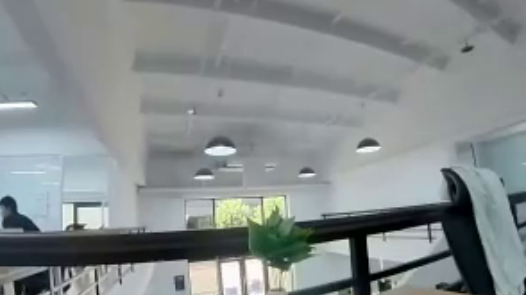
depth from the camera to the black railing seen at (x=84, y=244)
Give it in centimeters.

about 58.7 cm

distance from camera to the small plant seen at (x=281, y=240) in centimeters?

about 48.9 cm

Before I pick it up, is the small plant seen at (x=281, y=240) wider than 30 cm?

no

